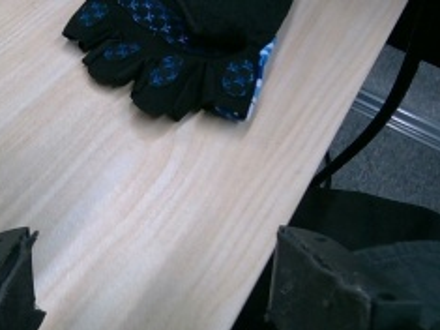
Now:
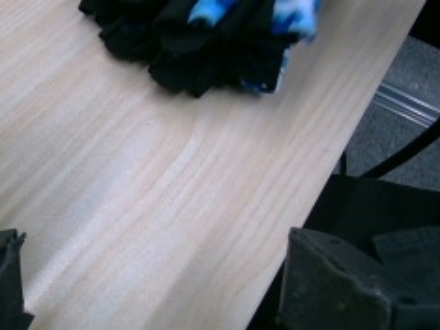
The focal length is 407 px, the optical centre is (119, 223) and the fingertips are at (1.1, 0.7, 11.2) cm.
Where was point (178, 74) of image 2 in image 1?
[159, 98]
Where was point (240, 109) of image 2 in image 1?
[217, 132]
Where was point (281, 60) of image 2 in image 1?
[254, 91]
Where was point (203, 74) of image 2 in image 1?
[181, 99]
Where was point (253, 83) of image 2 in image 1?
[227, 110]
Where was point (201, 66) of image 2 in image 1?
[179, 91]
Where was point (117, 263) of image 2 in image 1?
[97, 285]
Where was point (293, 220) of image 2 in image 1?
[266, 239]
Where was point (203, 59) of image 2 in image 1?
[181, 85]
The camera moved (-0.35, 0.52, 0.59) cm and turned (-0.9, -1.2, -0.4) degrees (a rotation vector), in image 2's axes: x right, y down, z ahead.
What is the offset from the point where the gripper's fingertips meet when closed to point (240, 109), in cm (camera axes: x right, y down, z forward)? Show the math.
Match in image 1: (217, 132)
Lens distortion: small
With the camera's turn undone = (217, 132) rotated by (0.9, 1.2, 0.4) degrees = (227, 125)
Parallax in y = 125 - 109 = 16 px
Pixels from centre = 125 - 223 = -98 px
Depth = (focal length · move down - pixels from centre · move ahead) / parallax = (407 · 0.52 - (-98) · 0.59) / 16 = (211.64 - (-57.82)) / 16 = 269.46 / 16 = 16.8 cm
Right of the camera = (x - centre x) · depth / focal length = (240 - 119) · 16.8 / 407 = 5.0 cm
Down from the camera = (y - centre y) · depth / focal length = (109 - 223) · 16.8 / 407 = -4.7 cm
Offset = (right, down, depth) - fingertips = (5.0, -4.7, 16.8) - (1.1, 0.7, 11.2) = (3.9, -5.4, 5.6) cm
Would closing now pinch that exact spot? no
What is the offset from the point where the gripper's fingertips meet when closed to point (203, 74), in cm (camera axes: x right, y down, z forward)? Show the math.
Match in image 1: (181, 99)
Lens distortion: small
With the camera's turn undone = (181, 99) rotated by (0.9, 1.2, 0.4) degrees = (191, 92)
Parallax in y = 92 - 74 = 18 px
Pixels from centre = 92 - 223 = -131 px
Depth = (focal length · move down - pixels from centre · move ahead) / parallax = (407 · 0.52 - (-131) · 0.59) / 18 = (211.64 - (-77.29)) / 18 = 288.93 / 18 = 16.1 cm
Right of the camera = (x - centre x) · depth / focal length = (203 - 119) · 16.1 / 407 = 3.3 cm
Down from the camera = (y - centre y) · depth / focal length = (74 - 223) · 16.1 / 407 = -5.9 cm
Offset = (right, down, depth) - fingertips = (3.3, -5.9, 16.1) - (1.1, 0.7, 11.2) = (2.2, -6.6, 4.9) cm
Would closing now pinch that exact spot? no
